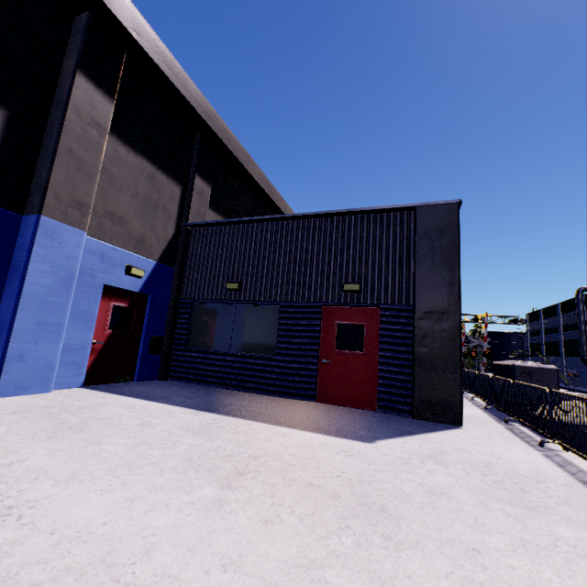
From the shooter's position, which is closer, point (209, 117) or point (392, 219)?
point (392, 219)

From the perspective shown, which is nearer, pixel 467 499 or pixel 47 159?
pixel 467 499

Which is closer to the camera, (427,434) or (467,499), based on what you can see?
(467,499)

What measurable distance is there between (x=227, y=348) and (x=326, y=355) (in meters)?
3.02

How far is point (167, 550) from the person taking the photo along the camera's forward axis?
6.27ft

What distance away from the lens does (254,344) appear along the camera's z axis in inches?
332

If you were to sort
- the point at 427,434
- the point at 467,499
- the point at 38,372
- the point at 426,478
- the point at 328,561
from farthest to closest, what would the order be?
the point at 38,372
the point at 427,434
the point at 426,478
the point at 467,499
the point at 328,561

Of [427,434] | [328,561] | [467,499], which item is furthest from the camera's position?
[427,434]

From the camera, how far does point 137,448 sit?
139 inches

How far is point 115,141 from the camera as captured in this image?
757 centimetres

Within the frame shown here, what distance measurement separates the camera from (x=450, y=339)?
6.43m

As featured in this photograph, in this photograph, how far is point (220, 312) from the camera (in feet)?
29.7

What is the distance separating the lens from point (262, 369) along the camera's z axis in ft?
26.5

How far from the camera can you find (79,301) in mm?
6805

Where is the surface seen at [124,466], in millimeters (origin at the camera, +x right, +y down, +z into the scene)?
(-1760, 1798, 3053)

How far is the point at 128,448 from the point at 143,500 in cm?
128

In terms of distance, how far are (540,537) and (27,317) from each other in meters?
8.06

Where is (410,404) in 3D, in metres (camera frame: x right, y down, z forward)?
(2.65, 2.51, 6.65)

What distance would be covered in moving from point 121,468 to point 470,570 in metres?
3.13

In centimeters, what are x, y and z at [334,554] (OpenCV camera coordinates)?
(28, 179, 201)

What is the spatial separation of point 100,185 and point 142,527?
764 centimetres

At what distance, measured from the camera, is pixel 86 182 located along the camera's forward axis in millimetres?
6711

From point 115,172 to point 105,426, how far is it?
6.34 metres
